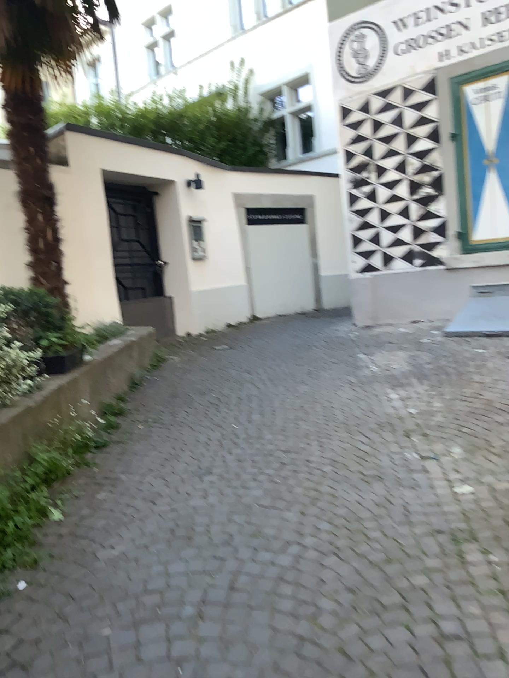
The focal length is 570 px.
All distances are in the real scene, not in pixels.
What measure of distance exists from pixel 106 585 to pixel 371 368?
3.39 metres

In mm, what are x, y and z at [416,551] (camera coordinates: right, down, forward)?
(619, 835, 2154)

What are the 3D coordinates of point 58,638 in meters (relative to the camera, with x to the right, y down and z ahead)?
(-0.61, 0.97, 1.79)

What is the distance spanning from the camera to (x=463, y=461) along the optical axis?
2.92 metres

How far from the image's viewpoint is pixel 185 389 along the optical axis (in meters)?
4.83

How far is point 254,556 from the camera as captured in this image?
7.11 ft

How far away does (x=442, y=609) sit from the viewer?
1.82 meters

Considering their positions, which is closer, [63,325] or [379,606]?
[379,606]

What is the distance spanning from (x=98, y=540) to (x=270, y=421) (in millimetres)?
1623

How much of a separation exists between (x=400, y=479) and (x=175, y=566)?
3.97ft

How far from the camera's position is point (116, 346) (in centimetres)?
488

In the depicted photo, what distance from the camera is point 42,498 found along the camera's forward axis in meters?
2.62

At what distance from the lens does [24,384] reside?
322cm

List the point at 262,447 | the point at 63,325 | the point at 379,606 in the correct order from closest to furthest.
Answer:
the point at 379,606 < the point at 262,447 < the point at 63,325

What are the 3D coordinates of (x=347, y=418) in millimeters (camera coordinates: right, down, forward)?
(619, 573, 3732)

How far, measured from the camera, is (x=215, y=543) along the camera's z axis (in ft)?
7.48

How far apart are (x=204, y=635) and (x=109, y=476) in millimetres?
1403

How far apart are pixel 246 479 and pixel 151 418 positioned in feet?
4.45

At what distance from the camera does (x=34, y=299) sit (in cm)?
392

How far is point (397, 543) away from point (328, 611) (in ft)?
1.65

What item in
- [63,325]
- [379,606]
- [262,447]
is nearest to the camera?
[379,606]
